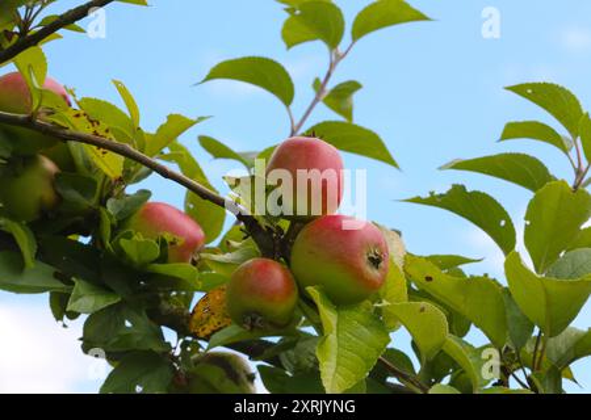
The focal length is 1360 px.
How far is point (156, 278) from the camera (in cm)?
87.7
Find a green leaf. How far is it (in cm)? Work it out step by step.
Pixel: (508, 169)
Edges: (441, 167), (553, 177)
Apparent span = √((553 - 441)² + (177 - 167)²) = 112 px
True span ≈ 8.1 cm
Depth = focal length × true span / apparent span = 1360 × 8.1 / 112 = 98.4 cm
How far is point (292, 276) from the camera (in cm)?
80.1
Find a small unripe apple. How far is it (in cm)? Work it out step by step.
Pixel: (340, 257)
Edges: (293, 246), (388, 269)
Apparent span = √((388 - 293)² + (269 - 246)²) = 98 px
True span ≈ 5.7 cm
Depth = focal length × true span / apparent span = 1360 × 5.7 / 98 = 79.1 cm
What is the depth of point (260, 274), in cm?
78.4
